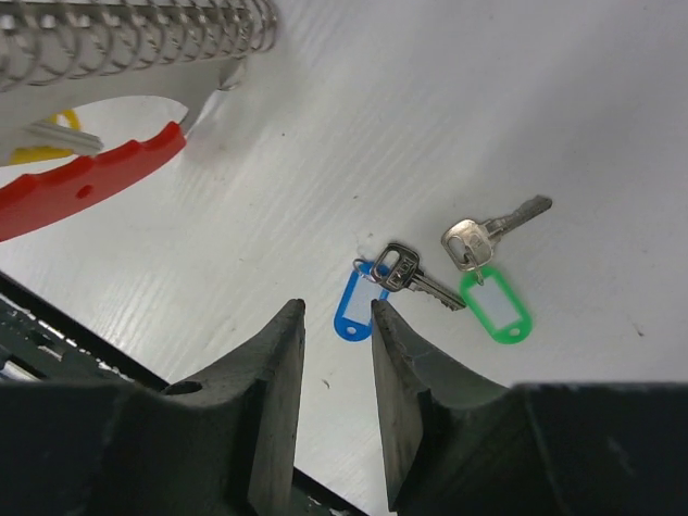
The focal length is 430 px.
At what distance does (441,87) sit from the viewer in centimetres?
18.4

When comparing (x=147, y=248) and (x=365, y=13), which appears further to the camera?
(x=147, y=248)

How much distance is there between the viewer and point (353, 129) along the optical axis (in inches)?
7.69

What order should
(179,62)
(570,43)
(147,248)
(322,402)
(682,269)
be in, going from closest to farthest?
(179,62) → (570,43) → (682,269) → (147,248) → (322,402)

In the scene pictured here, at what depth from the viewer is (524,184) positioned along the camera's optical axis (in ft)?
0.635

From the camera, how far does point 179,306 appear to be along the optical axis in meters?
0.246

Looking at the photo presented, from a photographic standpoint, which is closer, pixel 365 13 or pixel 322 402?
pixel 365 13

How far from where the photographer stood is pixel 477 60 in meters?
0.178

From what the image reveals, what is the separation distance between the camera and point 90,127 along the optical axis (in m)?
0.213

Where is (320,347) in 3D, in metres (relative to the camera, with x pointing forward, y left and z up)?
(0.242, 0.014, -0.051)

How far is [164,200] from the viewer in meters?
0.222

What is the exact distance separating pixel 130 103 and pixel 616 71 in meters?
0.218

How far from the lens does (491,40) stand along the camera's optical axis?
0.174m

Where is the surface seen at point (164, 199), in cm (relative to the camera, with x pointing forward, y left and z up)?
(22.2, 9.4, 3.1)

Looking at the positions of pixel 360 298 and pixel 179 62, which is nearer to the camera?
pixel 179 62

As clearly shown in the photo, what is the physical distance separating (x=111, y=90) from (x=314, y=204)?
4.12 inches

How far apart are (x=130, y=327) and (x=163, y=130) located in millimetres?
134

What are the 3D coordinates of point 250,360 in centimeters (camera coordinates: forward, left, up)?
(8.9, 2.0, -2.2)

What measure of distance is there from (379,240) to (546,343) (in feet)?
0.339

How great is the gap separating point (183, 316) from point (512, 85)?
0.689 ft

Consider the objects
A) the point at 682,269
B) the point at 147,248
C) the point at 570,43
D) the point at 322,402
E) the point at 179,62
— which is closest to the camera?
the point at 179,62

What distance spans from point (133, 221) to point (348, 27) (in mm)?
149

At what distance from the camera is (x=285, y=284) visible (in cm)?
23.1
